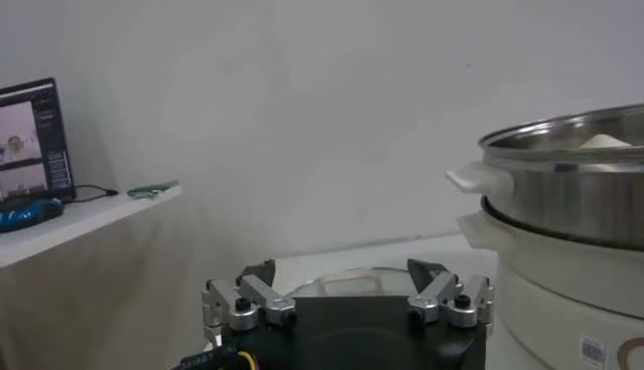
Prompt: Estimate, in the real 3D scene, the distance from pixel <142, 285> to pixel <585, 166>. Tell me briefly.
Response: ~911 millimetres

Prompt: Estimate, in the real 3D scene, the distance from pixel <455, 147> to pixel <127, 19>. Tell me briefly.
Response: ~722 millimetres

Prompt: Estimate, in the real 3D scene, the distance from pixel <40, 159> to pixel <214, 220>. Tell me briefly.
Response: ~374 millimetres

